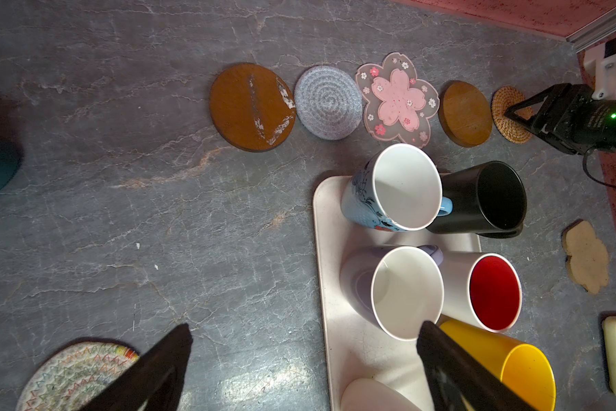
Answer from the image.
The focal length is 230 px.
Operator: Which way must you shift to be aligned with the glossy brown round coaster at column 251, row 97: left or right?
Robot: left
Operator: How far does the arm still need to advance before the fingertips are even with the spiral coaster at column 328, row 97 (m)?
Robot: 0.300
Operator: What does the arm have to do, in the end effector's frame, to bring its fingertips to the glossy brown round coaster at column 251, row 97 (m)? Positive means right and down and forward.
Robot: -0.069, -0.068, 0.261
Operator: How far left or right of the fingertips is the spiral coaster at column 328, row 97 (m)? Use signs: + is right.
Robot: 0.035
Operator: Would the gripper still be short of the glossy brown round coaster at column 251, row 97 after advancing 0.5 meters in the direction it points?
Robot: No.
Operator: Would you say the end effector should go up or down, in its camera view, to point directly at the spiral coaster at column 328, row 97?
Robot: up
